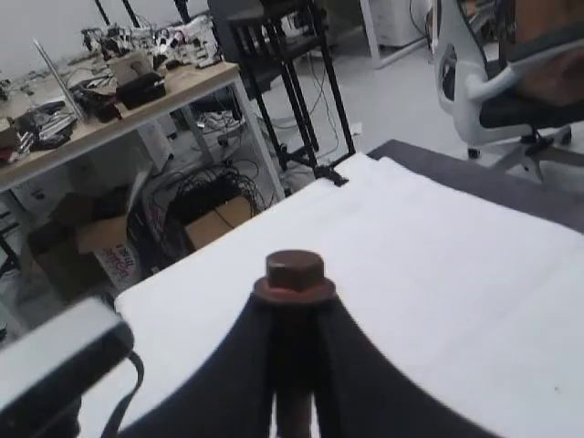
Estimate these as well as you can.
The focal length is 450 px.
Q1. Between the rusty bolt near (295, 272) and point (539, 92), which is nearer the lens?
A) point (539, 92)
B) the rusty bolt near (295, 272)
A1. B

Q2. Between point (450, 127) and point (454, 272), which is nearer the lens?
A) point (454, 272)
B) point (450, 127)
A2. A

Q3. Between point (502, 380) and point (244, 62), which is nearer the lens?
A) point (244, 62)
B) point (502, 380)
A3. B

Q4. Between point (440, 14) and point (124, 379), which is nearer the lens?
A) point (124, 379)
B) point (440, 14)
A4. A

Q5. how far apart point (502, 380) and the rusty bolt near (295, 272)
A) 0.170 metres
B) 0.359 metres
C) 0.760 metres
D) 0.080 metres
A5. B

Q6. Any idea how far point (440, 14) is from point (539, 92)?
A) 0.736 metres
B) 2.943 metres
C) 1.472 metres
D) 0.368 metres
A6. D

